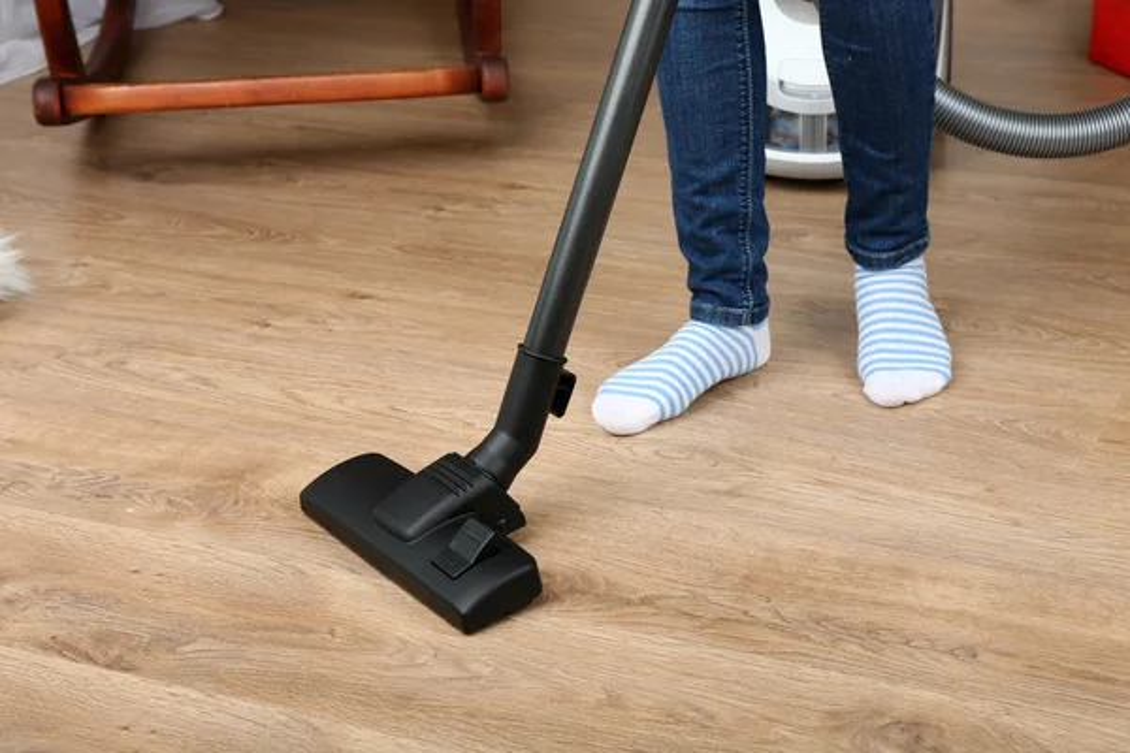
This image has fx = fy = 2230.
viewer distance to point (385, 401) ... 240 cm
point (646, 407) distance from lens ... 232 cm
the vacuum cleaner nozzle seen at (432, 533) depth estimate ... 208 cm
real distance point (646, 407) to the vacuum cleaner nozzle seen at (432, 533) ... 34 cm
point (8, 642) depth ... 203 cm
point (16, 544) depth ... 216 cm
